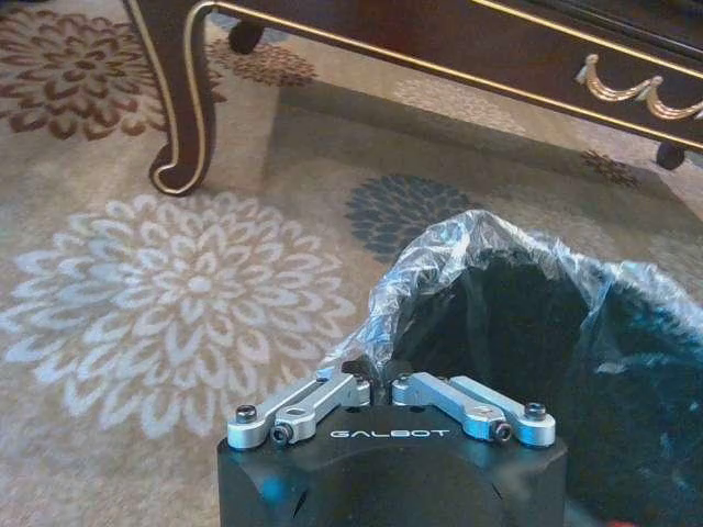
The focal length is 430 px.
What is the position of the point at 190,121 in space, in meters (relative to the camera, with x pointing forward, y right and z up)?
(0.649, -0.246, 0.223)

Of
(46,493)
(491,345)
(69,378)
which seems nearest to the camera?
(491,345)

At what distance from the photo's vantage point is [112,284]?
1.909ft

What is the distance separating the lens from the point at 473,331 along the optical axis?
24.9 centimetres

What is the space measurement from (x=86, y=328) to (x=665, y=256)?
49.41 inches

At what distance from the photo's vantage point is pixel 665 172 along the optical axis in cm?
153.7

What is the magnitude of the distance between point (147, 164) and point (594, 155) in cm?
138.7

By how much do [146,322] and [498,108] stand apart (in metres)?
1.391

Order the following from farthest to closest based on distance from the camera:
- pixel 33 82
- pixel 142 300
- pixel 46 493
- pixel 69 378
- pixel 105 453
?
pixel 33 82 → pixel 142 300 → pixel 69 378 → pixel 105 453 → pixel 46 493

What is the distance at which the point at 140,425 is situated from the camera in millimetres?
469

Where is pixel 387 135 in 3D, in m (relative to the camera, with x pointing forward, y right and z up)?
(1.125, 0.087, 0.348)

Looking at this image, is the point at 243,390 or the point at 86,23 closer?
the point at 243,390

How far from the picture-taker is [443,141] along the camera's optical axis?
1.200 metres

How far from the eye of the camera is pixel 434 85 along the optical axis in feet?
4.918

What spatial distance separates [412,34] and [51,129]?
65.3cm

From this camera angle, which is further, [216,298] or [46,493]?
[216,298]

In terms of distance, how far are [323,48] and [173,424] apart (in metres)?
1.328

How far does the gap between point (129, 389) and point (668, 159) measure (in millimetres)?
1846

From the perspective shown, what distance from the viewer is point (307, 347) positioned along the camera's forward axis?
0.601m

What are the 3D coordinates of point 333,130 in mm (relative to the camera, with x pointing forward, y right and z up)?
(1061, -50, 342)

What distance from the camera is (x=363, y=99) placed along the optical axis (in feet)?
4.085

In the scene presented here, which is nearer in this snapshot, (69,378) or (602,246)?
(69,378)

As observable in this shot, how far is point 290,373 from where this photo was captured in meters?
0.564
